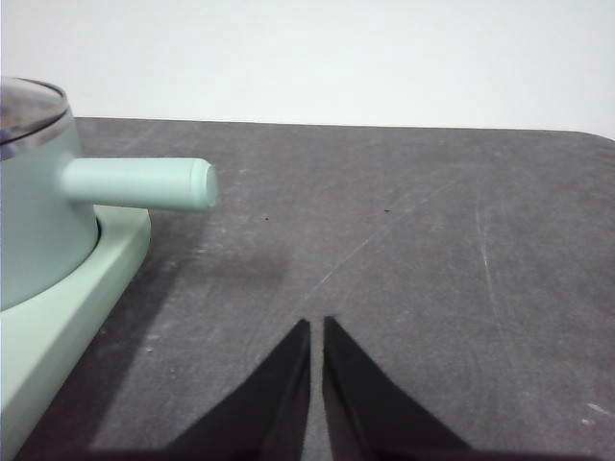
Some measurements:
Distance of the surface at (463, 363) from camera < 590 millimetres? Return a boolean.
True

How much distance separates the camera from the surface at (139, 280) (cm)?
34.9 centimetres.

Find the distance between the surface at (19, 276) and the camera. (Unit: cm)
23.6 centimetres.

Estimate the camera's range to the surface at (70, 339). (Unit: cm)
23.3 centimetres.

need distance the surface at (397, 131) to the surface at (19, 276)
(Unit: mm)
572 millimetres.

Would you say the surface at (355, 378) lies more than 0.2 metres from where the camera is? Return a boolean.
False

